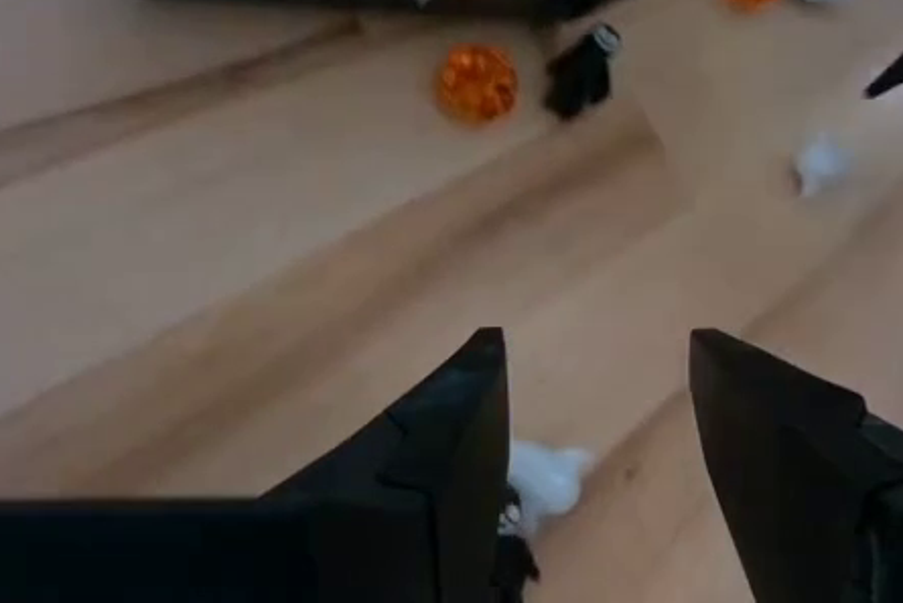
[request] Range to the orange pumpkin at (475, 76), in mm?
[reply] around 193 millimeters
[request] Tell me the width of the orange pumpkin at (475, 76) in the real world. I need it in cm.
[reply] around 2.3 centimeters
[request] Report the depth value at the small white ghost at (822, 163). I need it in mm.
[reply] around 262 millimeters
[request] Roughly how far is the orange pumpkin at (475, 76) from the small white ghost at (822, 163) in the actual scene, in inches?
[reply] around 5.9 inches
